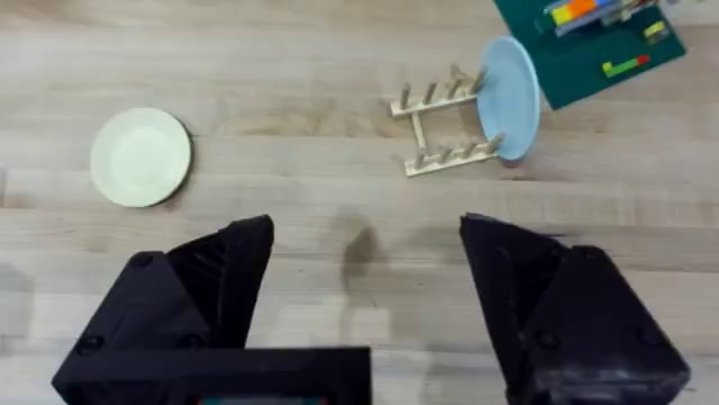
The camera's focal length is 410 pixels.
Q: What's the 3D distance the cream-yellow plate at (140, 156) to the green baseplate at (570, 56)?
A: Approximately 49.3 centimeters.
